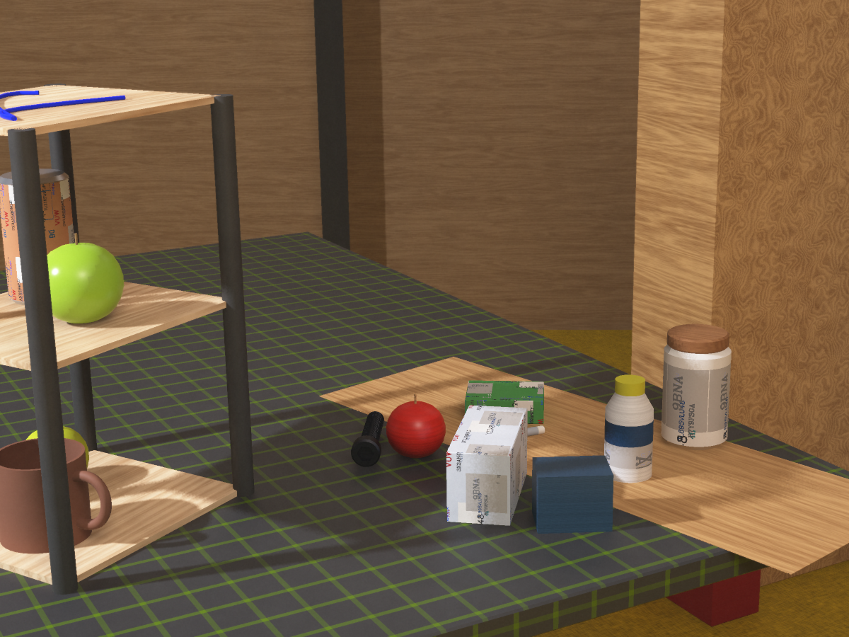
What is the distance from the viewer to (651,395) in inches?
65.33

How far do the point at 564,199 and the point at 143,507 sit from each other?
343.6 cm

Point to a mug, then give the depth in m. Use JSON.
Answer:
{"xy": [29, 497], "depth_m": 1.238}

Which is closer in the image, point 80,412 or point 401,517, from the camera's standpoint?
point 401,517

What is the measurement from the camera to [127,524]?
1310 millimetres

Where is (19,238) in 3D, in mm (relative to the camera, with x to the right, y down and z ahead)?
(-322, -63, 1106)

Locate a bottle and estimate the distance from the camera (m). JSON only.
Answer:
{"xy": [629, 430], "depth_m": 1.387}

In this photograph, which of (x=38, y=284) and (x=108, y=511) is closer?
(x=38, y=284)

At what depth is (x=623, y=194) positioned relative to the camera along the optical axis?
4.637 metres

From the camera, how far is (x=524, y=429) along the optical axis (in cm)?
139.5

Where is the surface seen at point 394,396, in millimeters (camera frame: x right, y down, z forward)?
(-36, 93, 1672)

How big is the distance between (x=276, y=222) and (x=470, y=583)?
3620 mm

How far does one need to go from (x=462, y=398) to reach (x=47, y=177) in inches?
22.87

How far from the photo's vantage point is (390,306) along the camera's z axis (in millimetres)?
2061

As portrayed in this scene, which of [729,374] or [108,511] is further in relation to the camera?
[729,374]

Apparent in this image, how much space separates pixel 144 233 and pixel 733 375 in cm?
259.7

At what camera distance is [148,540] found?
1281 mm

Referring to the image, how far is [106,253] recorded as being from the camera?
1256 millimetres

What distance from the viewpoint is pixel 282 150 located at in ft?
15.293
